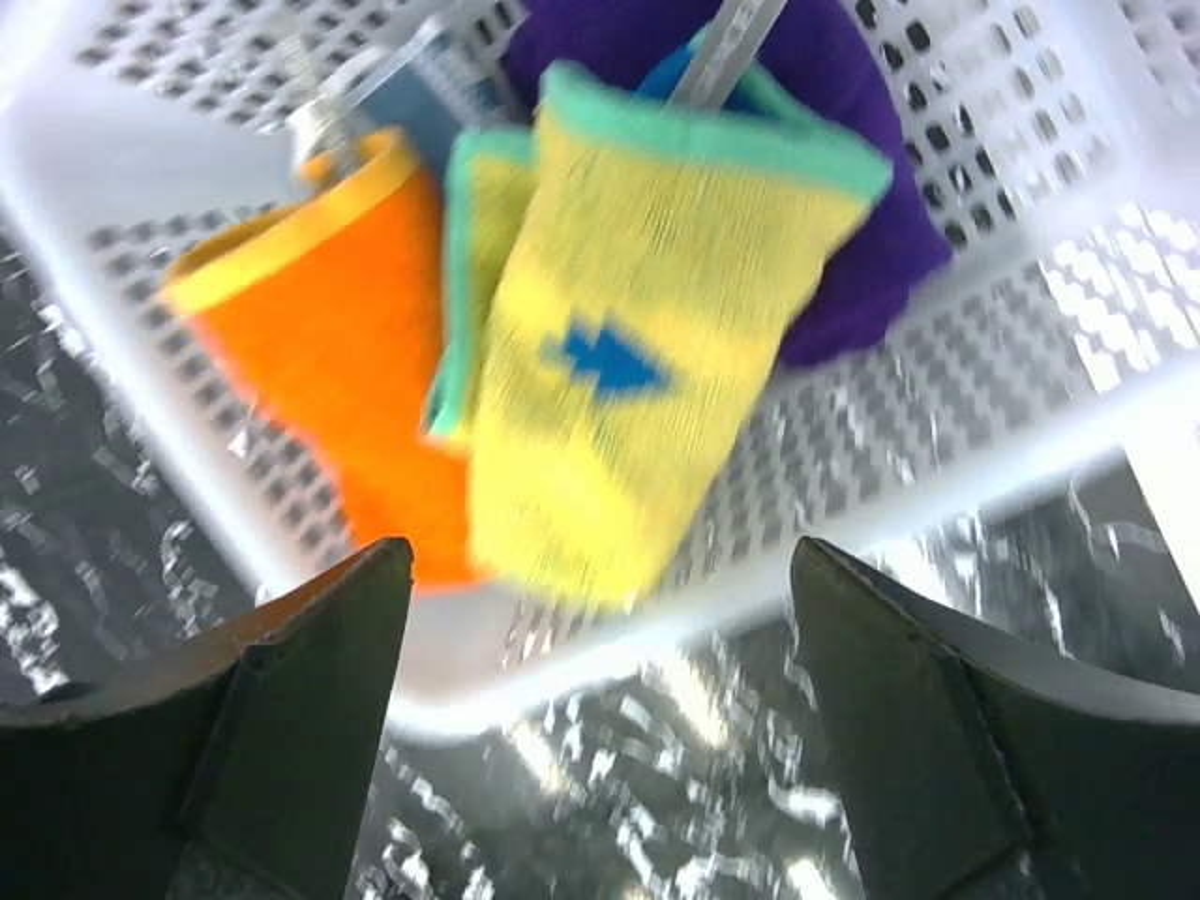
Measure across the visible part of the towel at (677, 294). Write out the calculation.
True size ≈ 13.7 cm
Edge pixels: (605, 602), (720, 115)
Size in pixels = sqrt((720 - 605)^2 + (602 - 115)^2) = 500 px
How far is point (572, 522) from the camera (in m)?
0.210
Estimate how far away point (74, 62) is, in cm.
22.5
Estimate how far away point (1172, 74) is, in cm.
21.9
